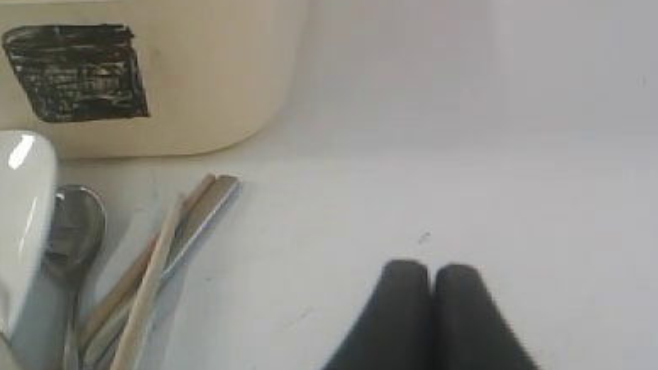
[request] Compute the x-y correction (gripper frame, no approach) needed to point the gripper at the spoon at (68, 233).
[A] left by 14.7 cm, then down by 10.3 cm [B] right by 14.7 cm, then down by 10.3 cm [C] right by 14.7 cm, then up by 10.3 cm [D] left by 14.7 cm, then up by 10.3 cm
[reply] [A] left by 14.7 cm, then down by 10.3 cm
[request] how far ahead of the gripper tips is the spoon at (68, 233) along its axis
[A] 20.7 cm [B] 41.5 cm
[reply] [A] 20.7 cm
